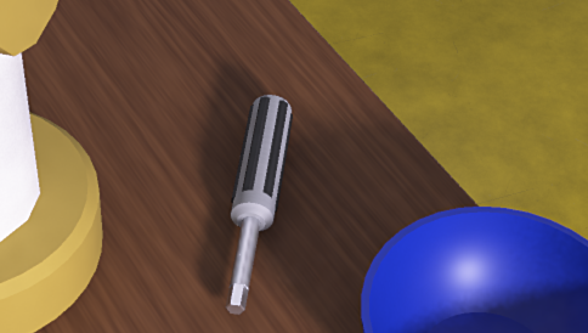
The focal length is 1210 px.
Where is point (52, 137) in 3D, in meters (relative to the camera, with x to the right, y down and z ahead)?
(-0.098, -0.012, 0.496)

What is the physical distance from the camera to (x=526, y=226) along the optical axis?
0.476 meters

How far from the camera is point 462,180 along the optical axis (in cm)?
144.8

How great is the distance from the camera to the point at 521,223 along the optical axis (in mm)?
476

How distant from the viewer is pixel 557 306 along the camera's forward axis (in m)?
0.478

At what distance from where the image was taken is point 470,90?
1561mm

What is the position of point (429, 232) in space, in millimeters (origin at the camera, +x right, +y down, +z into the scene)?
(53, 26, 473)

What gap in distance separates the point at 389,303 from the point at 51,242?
0.130 m

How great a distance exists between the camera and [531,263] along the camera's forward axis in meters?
0.482

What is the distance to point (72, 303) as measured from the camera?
18.80 inches

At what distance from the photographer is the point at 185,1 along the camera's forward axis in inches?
24.29
